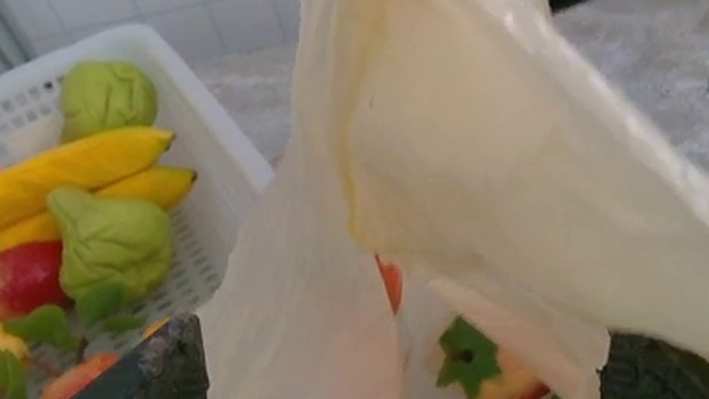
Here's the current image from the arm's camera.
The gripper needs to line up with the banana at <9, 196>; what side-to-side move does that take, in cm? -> Estimate: 25.9 centimeters left.
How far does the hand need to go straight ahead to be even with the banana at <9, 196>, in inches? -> Around 12.2 inches forward.
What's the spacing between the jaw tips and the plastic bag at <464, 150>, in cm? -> 3.2 centimeters, roughly.
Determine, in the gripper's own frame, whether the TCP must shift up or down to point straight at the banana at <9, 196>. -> It's down in the gripper's frame.
